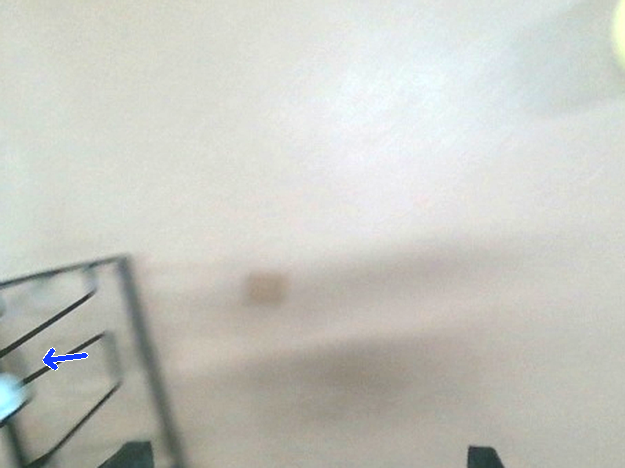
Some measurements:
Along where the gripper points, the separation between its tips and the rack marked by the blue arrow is 24 centimeters.
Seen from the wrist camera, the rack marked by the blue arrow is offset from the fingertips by 22 centimeters left.
